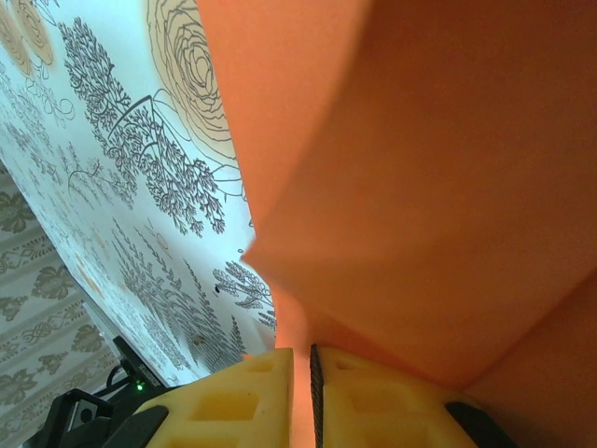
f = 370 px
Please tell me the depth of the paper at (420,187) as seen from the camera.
The depth is 5 cm.

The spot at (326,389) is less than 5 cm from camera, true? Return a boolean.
False

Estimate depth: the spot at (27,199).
Depth: 45 cm.

